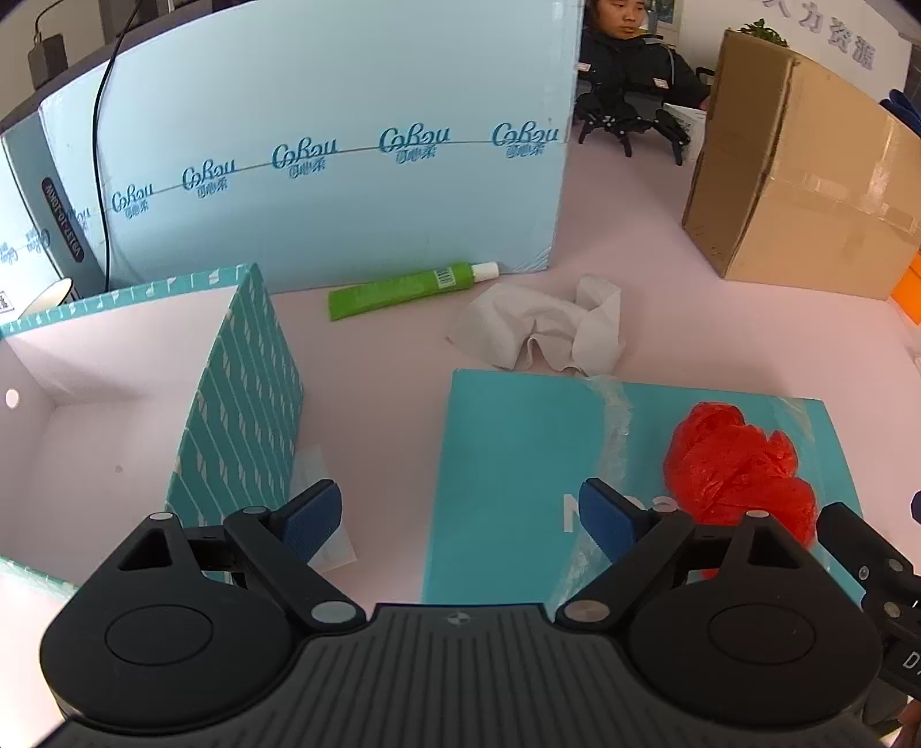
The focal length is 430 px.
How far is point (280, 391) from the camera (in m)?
0.259
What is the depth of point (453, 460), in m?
0.239
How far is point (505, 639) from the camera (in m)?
0.055
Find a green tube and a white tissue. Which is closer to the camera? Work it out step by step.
Green tube: pixel (379, 294), depth ≈ 36.5 cm
White tissue: pixel (577, 336), depth ≈ 32.7 cm
Compare the depths: 32.7 < 36.5
Closer to the camera: white tissue
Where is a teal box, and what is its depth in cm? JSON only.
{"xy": [161, 396], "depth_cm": 30.2}
